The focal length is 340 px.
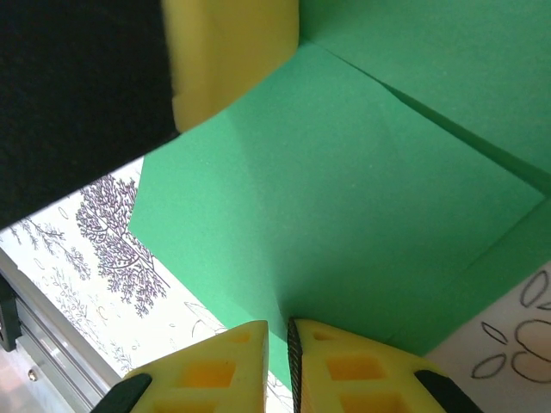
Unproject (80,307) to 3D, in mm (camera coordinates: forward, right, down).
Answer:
(179, -106, 55)

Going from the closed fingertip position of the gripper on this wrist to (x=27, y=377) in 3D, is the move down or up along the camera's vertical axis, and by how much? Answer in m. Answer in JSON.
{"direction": "down", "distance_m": 0.112}

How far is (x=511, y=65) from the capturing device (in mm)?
51

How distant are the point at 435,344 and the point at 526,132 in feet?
0.15

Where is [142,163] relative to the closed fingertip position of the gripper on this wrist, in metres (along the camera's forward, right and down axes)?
(0.017, -0.046, -0.050)

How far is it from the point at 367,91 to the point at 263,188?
0.112 feet

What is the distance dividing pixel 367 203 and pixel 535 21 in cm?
3.9

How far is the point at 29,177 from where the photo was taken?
33 millimetres

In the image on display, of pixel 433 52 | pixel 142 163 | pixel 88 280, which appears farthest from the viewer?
pixel 88 280

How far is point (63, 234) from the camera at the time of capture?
0.16m

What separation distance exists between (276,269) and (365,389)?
3.9 centimetres

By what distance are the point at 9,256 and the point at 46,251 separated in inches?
2.85

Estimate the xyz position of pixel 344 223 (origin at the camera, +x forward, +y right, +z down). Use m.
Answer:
(0.075, 0.015, 0.004)

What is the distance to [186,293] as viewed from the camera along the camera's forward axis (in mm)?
119

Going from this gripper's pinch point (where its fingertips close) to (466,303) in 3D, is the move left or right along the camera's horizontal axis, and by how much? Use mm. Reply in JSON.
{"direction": "right", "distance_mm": 36}

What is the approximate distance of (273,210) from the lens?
85 millimetres

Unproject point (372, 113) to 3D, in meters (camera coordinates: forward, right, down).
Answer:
(0.064, 0.018, -0.018)

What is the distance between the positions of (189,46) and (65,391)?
0.965 ft

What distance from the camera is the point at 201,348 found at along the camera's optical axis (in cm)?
7.2

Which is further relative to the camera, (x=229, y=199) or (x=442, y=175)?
(x=229, y=199)

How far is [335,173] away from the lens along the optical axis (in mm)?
72

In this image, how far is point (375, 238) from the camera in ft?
0.24

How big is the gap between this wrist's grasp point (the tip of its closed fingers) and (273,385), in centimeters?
2.6

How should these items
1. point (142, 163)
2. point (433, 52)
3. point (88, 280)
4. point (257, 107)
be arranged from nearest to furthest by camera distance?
point (433, 52) < point (257, 107) < point (142, 163) < point (88, 280)

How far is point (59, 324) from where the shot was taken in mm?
208

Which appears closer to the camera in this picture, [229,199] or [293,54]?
[293,54]

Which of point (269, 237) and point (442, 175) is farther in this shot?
point (269, 237)
